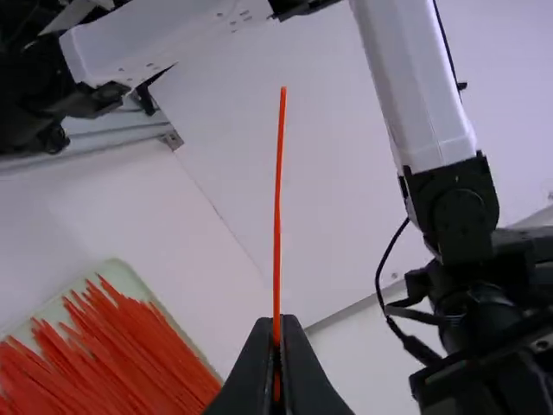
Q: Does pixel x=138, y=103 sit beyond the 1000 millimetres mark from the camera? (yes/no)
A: No.
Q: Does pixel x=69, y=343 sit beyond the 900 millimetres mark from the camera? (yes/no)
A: No.
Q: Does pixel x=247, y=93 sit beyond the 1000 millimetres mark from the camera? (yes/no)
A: No.
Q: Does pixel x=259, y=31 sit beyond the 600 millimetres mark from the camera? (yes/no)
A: Yes.
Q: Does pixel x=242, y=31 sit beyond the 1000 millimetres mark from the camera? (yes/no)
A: No.
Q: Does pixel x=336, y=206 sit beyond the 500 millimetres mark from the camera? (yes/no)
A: Yes.
